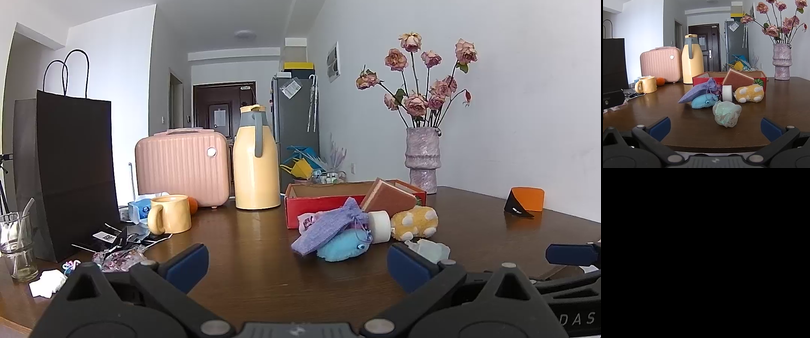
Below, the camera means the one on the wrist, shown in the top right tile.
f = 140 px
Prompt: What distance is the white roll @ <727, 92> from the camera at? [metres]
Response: 0.458 m.

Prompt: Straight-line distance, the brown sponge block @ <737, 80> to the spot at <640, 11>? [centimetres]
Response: 357.4 cm.

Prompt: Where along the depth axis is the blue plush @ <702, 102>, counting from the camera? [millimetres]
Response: 427 mm.

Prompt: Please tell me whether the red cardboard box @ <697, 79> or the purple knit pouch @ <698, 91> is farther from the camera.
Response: The red cardboard box.

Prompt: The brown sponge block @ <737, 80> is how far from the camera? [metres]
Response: 0.483 m.

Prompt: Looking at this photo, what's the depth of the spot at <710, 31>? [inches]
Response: 195.4 in.

